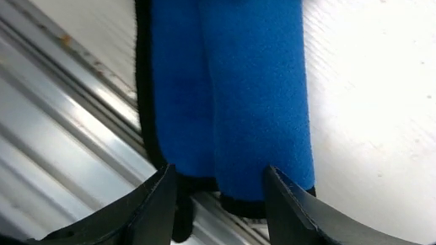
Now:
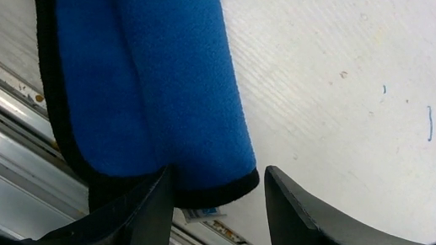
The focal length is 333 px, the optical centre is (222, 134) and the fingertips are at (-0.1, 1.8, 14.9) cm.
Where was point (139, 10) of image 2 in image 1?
[217, 30]
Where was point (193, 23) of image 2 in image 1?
[265, 45]
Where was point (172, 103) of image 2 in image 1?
[233, 119]
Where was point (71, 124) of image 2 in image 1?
[155, 126]
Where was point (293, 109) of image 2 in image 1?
[381, 124]
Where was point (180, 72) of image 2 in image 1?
[245, 92]
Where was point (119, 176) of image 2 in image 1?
[193, 176]
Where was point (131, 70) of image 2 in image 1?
[209, 82]
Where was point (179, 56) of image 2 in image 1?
[246, 77]
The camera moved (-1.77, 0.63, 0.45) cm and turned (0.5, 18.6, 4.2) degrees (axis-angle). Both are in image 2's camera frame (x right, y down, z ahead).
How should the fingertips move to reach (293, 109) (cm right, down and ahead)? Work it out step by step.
In image 1: (381, 124)
Lens distortion: small
Without the rotation = (381, 124) rotated by (-0.5, -18.6, -4.2) degrees = (262, 121)
Disparity in x = 262 − 293 = -31 px
Pixels from centre = 262 − 222 = 40 px
Depth = (focal length × move right − pixels from centre × move ahead) ÷ disparity = (333 × (-1.77) − 40 × 0.45) ÷ (-31) = (-589.41 − 18) ÷ (-31) = -607.41 ÷ (-31) = 19.6 cm
Right of the camera = (x − centre x) × depth ÷ focal length = (293 − 222) × 19.6 ÷ 333 = 4.2 cm
Down from the camera = (y − centre y) × depth ÷ focal length = (109 − 134) × 19.6 ÷ 333 = -1.5 cm
From the fingertips = (right, down, depth) − fingertips = (4.2, -1.5, 19.6) − (-0.1, 1.8, 14.9) = (4.3, -3.3, 4.7) cm
Between the fingers? no
